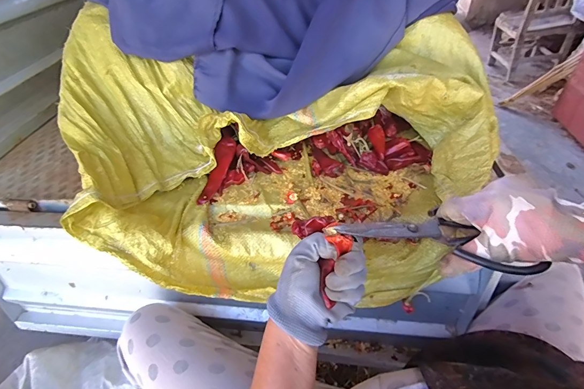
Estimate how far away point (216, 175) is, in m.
0.526
